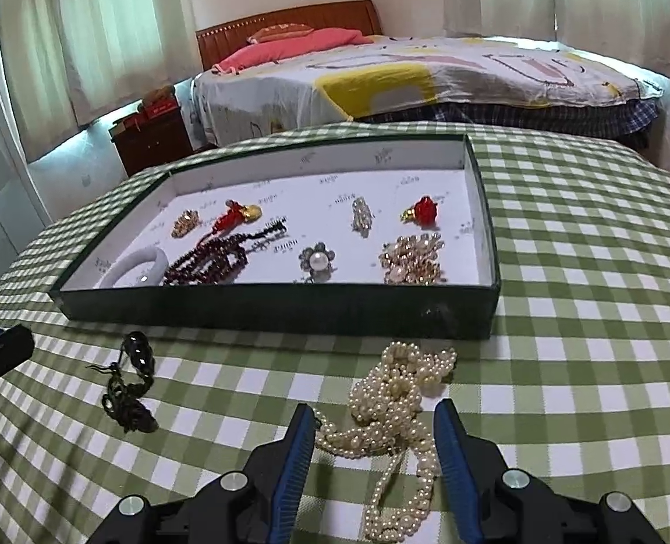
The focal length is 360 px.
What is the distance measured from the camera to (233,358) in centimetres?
18.1

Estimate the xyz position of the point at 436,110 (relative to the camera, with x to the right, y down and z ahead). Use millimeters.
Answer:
(178, -309, 600)

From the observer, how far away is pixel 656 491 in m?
0.076

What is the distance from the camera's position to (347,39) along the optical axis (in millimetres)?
1906

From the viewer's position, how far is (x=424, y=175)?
0.307m

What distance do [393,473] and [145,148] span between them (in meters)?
2.293

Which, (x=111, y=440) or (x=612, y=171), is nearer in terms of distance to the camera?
(x=111, y=440)

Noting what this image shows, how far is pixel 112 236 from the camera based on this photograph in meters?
0.307

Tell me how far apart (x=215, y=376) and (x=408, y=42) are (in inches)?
74.74

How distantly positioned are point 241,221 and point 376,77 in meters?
0.410

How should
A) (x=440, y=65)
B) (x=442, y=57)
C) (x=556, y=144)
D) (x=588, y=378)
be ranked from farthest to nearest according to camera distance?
(x=442, y=57), (x=440, y=65), (x=556, y=144), (x=588, y=378)

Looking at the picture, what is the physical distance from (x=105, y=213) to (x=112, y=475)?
444 mm

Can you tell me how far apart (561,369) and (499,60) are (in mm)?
959

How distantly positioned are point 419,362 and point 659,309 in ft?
0.518

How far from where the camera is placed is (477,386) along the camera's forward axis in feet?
0.460

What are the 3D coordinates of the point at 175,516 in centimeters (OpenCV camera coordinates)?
(-4.0, 5.6, 6.4)

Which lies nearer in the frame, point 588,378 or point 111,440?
point 588,378

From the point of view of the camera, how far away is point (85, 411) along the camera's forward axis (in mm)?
170

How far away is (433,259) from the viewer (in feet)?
0.623

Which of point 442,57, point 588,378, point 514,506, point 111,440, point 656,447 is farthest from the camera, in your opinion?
point 442,57

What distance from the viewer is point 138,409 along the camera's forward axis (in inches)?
6.01

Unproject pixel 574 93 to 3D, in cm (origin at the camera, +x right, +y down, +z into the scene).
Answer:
(63.2, -53.1, 73.4)

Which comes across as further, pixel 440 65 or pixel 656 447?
pixel 440 65
